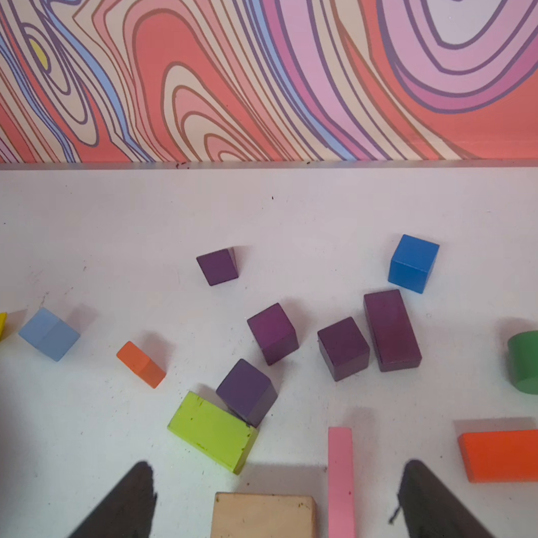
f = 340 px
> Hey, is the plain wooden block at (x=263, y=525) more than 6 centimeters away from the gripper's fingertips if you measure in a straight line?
Yes.
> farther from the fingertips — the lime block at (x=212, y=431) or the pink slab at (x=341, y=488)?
The lime block.
